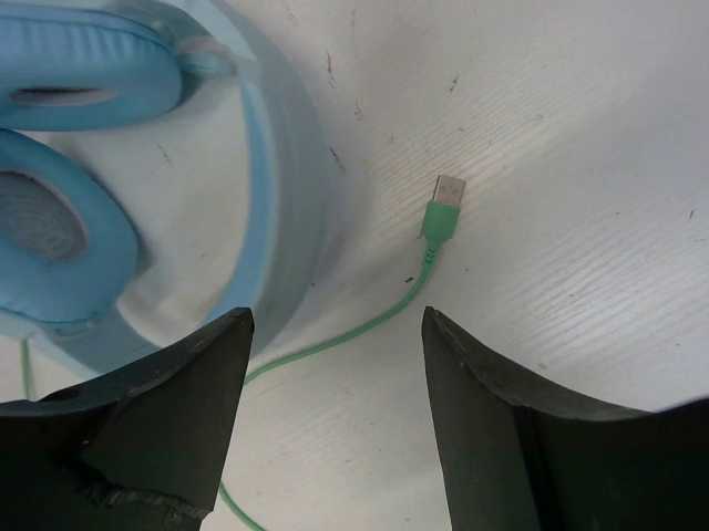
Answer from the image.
To slide the headphones at (80,71) to the horizontal centre of the photo, which way should it move, left or right? Return JSON. Answer: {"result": "right"}
Would a gripper nudging the headphones at (80,71) straight to the image's closest side edge push it left or right? Return JSON. Answer: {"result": "left"}
Turn this picture through a half turn: is the blue earcup at (68,238) then on the left or right of it? Return JSON. Answer: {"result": "right"}
